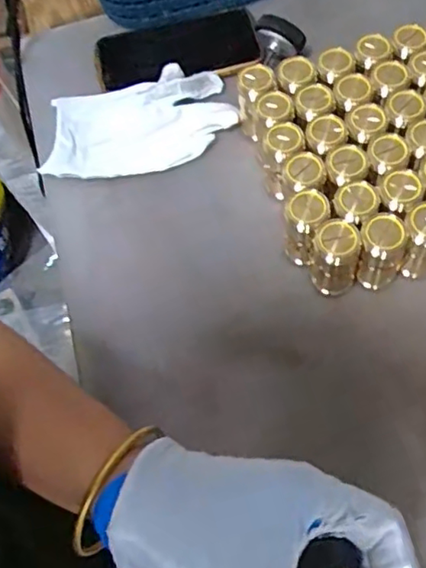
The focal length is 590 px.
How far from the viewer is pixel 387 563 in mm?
229

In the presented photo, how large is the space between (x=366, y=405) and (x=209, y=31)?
0.383m

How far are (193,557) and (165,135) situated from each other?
1.191 feet

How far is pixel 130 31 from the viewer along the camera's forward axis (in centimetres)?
57.4

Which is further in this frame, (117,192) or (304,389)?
(117,192)

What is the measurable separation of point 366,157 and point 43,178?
10.57 inches

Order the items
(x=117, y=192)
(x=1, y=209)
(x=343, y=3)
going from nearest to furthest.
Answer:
(x=117, y=192) < (x=343, y=3) < (x=1, y=209)

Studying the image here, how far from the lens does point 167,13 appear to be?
1.836 ft

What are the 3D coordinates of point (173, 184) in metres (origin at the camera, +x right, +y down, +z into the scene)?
(-0.033, -0.084, 0.498)

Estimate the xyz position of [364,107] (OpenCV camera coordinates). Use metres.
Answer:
(0.115, -0.134, 0.434)

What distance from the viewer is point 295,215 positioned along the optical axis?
0.407m

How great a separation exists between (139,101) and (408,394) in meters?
0.326

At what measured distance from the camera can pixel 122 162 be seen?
1.660ft

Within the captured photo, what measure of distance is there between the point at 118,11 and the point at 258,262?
29.2 centimetres

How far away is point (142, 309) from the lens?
0.463 m

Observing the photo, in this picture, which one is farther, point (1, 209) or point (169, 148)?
point (1, 209)

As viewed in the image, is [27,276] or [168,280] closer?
[168,280]

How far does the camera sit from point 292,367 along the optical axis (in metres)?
0.427

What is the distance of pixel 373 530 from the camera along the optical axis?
0.233 metres

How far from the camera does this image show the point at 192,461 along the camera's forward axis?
10.29 inches

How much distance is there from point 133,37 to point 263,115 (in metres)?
0.201

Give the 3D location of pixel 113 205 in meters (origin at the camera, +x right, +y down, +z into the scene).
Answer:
(-0.082, -0.065, 0.495)

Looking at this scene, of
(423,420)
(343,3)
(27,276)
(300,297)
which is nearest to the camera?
(423,420)
